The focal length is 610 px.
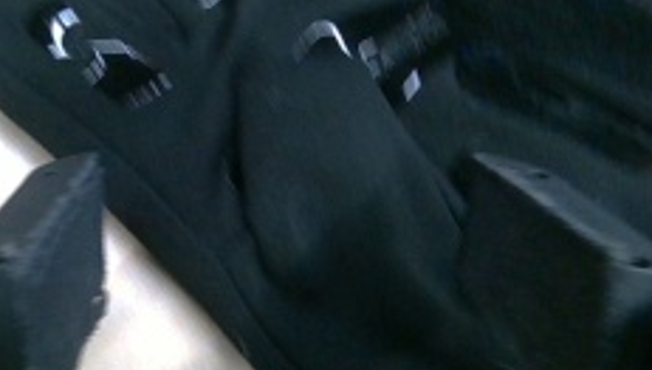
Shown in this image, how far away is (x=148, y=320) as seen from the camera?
10.1cm

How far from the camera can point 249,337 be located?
9.9 centimetres

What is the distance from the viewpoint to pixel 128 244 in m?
0.10

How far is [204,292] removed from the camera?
0.10 metres

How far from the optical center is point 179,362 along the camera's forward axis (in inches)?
4.44

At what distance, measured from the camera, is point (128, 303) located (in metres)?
0.10

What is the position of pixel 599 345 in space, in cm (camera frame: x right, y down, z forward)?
(2.9, 1.7, 7.2)

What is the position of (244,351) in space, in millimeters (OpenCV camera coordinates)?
(-13, 27, 99)

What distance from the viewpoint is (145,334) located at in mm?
107

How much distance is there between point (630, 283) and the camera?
2.75 inches

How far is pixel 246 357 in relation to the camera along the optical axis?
9.9cm

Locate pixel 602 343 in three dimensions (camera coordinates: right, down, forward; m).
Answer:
(0.029, 0.017, 0.072)
